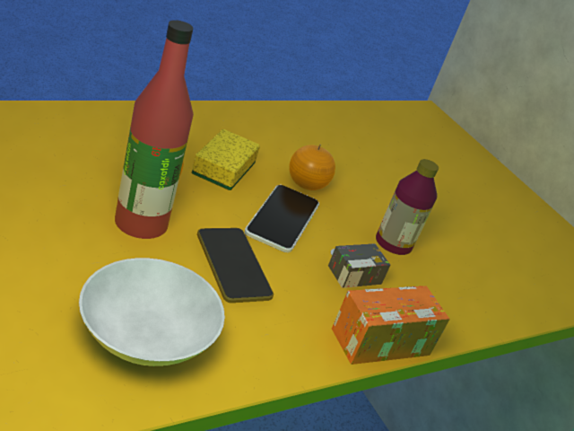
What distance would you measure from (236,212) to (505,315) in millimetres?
436

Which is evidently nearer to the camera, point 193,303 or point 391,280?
point 193,303

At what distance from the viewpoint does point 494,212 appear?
53.33 inches

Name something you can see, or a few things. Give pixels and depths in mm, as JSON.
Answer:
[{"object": "phone", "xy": [282, 218], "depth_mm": 1140}]

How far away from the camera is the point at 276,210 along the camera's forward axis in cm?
115.3

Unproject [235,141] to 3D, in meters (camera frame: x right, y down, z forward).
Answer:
(-0.086, -0.123, 1.229)

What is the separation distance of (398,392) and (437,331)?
97.1cm

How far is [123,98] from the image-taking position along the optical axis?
292.7cm

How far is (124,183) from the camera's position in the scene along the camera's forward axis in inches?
38.97

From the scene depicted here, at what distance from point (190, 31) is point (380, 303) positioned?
1.342 ft

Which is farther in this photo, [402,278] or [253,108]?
[253,108]

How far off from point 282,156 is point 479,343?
0.479 m

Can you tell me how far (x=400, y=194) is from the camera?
43.92 inches

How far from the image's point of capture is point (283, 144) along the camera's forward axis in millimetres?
1344

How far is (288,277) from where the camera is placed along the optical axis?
1042 millimetres

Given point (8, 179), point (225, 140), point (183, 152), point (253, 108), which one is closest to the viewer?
point (183, 152)

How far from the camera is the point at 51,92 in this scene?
2817mm

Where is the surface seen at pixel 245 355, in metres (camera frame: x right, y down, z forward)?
(-0.051, 0.170, 0.901)
